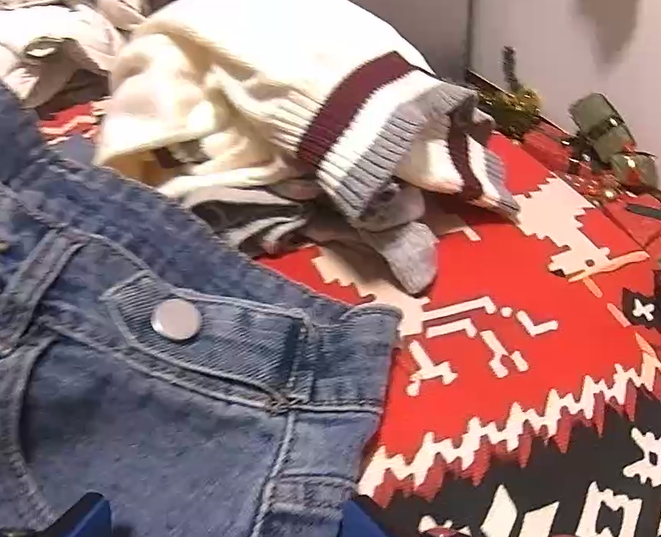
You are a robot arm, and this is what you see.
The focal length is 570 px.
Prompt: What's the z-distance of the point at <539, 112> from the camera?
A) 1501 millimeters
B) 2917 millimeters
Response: A

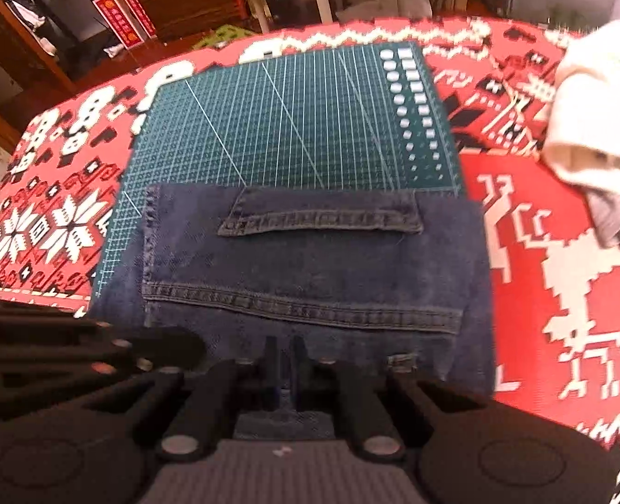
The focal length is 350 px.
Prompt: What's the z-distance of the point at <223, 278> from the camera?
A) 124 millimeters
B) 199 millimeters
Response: B

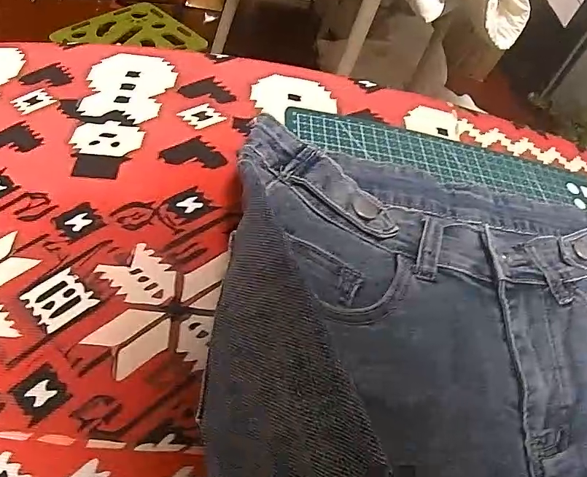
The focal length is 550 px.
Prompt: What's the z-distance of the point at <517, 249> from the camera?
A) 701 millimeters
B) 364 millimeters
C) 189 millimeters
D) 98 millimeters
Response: B

